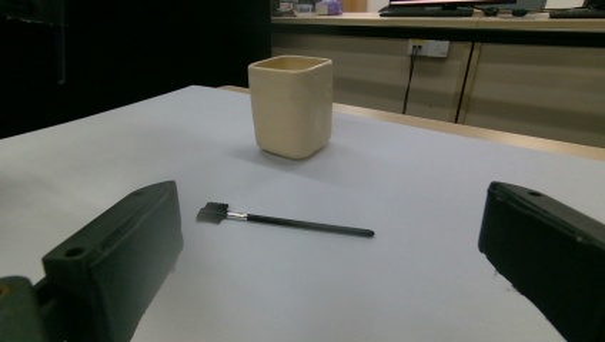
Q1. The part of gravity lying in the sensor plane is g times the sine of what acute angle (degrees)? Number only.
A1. 61

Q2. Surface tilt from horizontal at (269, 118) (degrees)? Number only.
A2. 88

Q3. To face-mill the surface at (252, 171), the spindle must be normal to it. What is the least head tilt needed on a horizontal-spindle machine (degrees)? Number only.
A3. 90

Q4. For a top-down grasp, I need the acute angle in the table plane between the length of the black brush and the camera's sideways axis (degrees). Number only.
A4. 2

